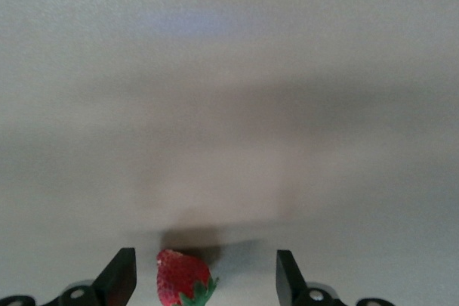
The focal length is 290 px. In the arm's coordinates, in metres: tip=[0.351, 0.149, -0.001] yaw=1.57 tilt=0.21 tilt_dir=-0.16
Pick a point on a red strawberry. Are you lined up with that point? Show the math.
Red strawberry: pixel (186, 285)
Spot straight below the gripper: (209, 247)
Gap right in the picture: about -0.011 m
Gap up in the picture: about -0.007 m
Picture right, in the arm's axes = (cos(yaw), sin(yaw)) = (cos(1.57), sin(1.57)) = (0.001, 1.000)
Picture up, in the arm's axes = (-sin(yaw), cos(yaw)) = (-1.000, 0.001)
Move = gap right * picture right + gap up * picture up = -0.011 * (0.001, 1.000) + (-0.007) * (-1.000, 0.001) = (0.007, -0.011) m
New position = tip + move = (0.351, 0.149) + (0.007, -0.011) = (0.358, 0.138) m
Distance to move = sqrt(0.007^2 + (-0.011)^2) = 0.013 m
Lined up (within 0.02 m)? 0.013 < 0.02, so yes
